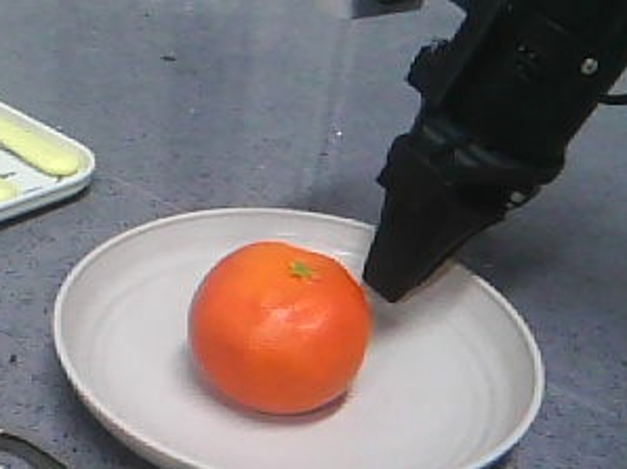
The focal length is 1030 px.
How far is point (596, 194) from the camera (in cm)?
61.7
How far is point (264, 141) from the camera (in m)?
0.642
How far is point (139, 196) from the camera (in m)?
0.566
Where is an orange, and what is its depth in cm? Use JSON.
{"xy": [278, 316], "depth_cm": 38.5}
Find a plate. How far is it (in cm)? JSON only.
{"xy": [442, 400], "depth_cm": 42.7}
